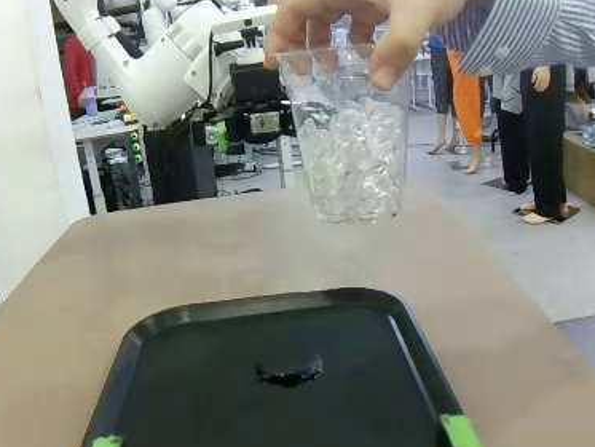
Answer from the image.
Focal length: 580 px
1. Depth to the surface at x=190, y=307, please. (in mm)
about 532 millimetres
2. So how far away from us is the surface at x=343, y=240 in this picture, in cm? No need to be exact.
about 71 centimetres
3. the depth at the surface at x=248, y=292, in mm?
about 592 millimetres
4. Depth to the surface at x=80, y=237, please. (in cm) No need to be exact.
about 86 centimetres
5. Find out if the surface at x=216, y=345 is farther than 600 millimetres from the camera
nope
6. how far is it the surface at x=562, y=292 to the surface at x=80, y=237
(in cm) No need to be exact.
about 221 centimetres
